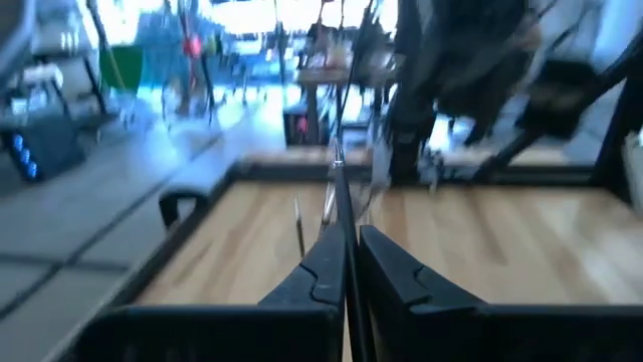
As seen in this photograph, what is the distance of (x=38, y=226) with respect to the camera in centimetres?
219.5

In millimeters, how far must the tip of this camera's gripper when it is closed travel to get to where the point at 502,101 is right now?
193

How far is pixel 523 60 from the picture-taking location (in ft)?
0.765

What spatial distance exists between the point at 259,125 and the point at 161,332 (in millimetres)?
4016

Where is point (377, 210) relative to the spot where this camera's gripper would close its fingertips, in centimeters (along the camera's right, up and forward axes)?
(8.6, -2.8, 47.3)

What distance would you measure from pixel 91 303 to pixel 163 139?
2.477m

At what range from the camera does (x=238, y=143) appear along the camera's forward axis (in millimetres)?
3395

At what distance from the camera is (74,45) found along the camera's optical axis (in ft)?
11.657

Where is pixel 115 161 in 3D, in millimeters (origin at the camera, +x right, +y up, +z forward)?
(-2044, 222, 3163)

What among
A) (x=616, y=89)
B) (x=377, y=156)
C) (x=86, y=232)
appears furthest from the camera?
(x=86, y=232)

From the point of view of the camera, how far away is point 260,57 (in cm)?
411.3

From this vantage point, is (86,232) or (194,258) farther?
(86,232)

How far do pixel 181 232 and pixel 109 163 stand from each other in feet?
10.427

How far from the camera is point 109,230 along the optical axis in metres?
2.095

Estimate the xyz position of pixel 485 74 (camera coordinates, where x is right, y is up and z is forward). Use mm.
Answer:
(115, 77, 228)

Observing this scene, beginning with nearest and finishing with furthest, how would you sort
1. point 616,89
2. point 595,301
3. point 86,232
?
point 595,301 < point 616,89 < point 86,232

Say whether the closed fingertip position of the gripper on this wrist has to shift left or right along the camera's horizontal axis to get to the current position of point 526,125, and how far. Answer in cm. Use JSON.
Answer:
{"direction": "right", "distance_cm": 14.7}

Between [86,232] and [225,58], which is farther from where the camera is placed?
[225,58]

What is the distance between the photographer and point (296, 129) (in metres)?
2.604

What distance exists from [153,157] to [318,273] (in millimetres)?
3553

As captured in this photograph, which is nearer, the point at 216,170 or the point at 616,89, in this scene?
the point at 616,89

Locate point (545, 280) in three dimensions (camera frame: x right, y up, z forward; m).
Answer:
(0.285, -0.123, 0.414)

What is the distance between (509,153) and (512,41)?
411 mm

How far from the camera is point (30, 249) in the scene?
1.966m

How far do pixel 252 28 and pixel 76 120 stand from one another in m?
2.258

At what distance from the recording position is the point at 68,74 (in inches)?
152.28

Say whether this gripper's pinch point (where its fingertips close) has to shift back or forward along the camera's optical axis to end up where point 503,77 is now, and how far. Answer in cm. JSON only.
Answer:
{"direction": "forward", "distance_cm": 12.3}
